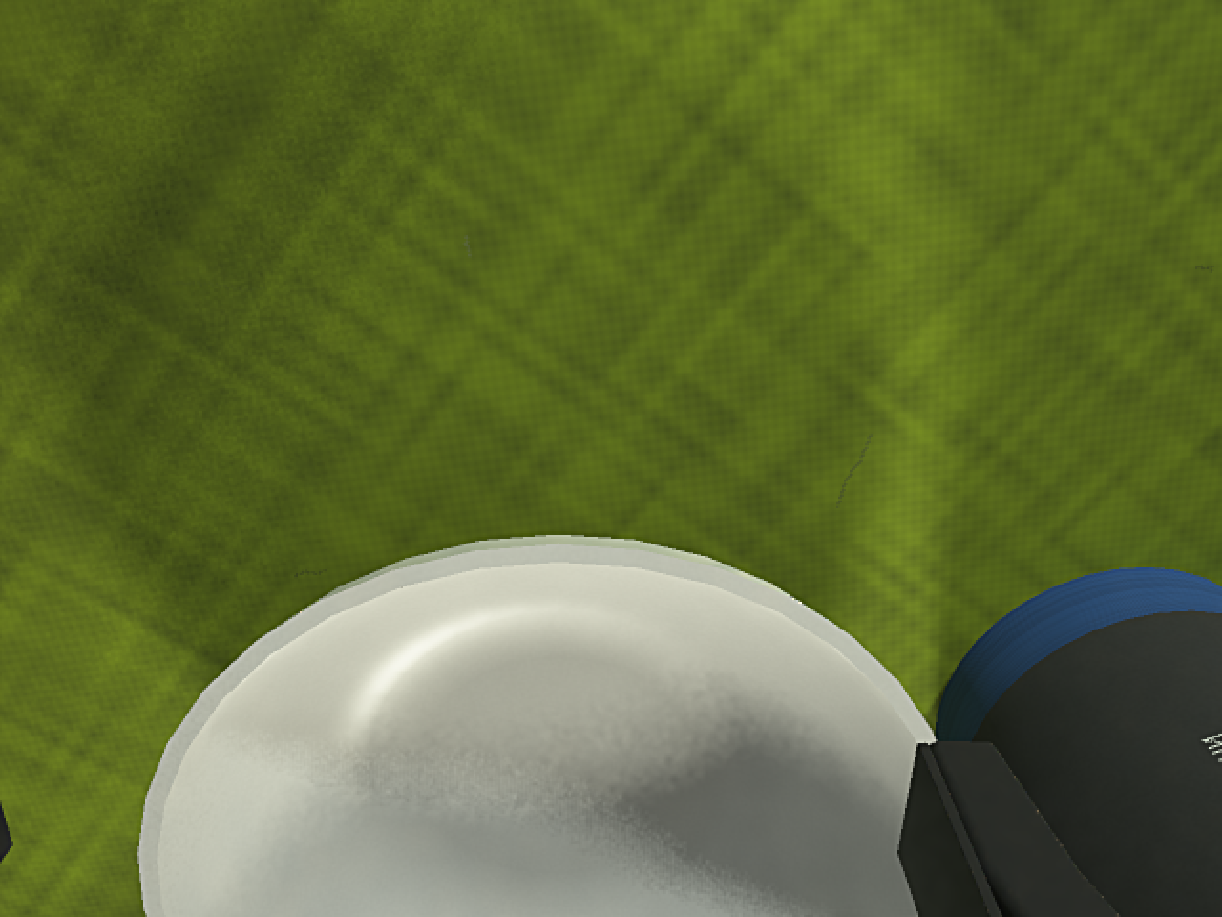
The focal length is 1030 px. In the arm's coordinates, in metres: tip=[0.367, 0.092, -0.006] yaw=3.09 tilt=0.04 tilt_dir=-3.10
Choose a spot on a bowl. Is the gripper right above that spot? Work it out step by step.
Bowl: at (541, 749)
Going straight down, the gripper lands at: (484, 558)
Error right in the image ≈ 0.008 m
Error up in the image ≈ -0.057 m
Image right, in the arm's axes = (cos(yaw), sin(yaw)) = (cos(3.09), sin(3.09)) = (-0.999, 0.052)
Image up, in the arm's axes = (-sin(yaw), cos(yaw)) = (-0.052, -0.999)
Move = error right × image right + error up × image up = 0.008 × (-0.999, 0.052) + (-0.057) × (-0.052, -0.999) = (-0.005, 0.057) m
Target = tip + move = (0.367, 0.092) + (-0.005, 0.057) = (0.362, 0.149) m
Length of the move = √((-0.005)² + 0.057²) = 0.057 m
Lined up (within 0.02 m)? 0.057 ≥ 0.02, so no
